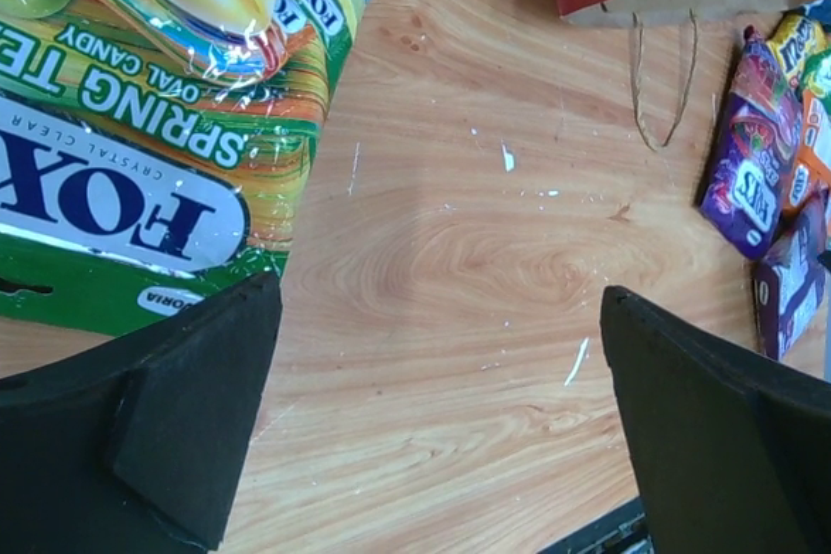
(1) Check the distance from my fingertips to the green packet @ (159,68). Use meters. Answer in JSON.
Solution: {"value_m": 0.099}
(2) How far forward, along the gripper's axis, is the purple packet @ (753,156) from the tips of the jaws (meters)? Answer in JSON.
Solution: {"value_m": 0.244}
(3) how much to nudge the hand left or right for the purple packet @ (753,156)
Use meters. Answer in JSON. Positive means right.
Solution: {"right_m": 0.246}
